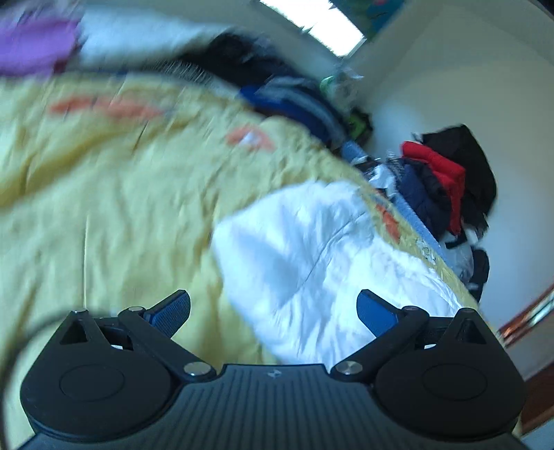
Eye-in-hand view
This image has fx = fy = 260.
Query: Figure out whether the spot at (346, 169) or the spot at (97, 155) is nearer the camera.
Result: the spot at (97, 155)
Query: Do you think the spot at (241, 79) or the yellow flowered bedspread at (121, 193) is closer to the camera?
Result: the yellow flowered bedspread at (121, 193)
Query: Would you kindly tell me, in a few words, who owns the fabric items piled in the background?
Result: Sorry, I can't tell from the photo.
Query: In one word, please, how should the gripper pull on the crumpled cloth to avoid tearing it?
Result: Gently
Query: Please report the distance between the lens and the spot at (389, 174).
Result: 81.6 centimeters
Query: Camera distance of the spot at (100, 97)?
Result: 28.2 centimeters
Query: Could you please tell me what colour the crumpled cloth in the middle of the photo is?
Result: The crumpled cloth is white.
